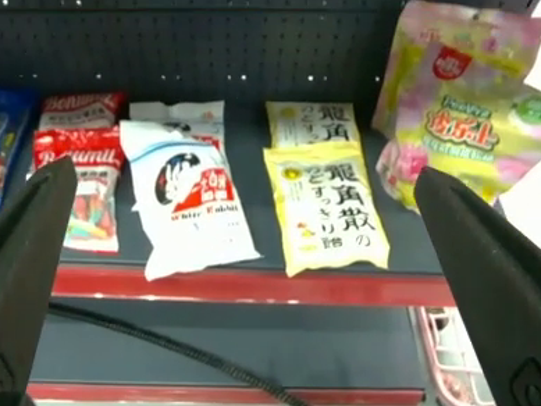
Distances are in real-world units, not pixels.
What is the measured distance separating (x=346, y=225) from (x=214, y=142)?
0.610ft

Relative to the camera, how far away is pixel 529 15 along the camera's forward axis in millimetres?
525

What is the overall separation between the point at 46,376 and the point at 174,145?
46.6 cm

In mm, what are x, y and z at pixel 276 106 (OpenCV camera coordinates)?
(6, -128, 613)

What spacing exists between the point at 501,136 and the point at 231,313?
507mm

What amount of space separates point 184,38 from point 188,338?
1.560 feet

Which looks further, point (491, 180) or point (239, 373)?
point (239, 373)

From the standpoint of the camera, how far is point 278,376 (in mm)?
736

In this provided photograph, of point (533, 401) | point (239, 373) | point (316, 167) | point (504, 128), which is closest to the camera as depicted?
point (533, 401)

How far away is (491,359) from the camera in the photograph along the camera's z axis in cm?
10.6

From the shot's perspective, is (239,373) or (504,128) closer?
(504,128)

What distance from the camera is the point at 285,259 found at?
48.9 centimetres

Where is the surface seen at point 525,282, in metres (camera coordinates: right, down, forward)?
(0.049, 0.016, 0.097)

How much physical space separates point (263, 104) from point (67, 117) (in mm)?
259

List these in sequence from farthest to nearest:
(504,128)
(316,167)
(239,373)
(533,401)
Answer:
(239,373) → (316,167) → (504,128) → (533,401)

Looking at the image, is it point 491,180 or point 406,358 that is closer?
point 491,180

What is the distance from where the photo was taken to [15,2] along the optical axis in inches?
19.34

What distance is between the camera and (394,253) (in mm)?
519

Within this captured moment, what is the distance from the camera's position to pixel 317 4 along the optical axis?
52.3cm

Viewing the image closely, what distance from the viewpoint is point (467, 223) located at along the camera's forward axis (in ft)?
0.38

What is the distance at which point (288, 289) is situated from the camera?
488mm

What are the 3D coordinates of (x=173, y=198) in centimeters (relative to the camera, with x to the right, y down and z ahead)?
(-10.6, -0.5, 48.8)

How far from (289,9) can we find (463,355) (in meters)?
0.63
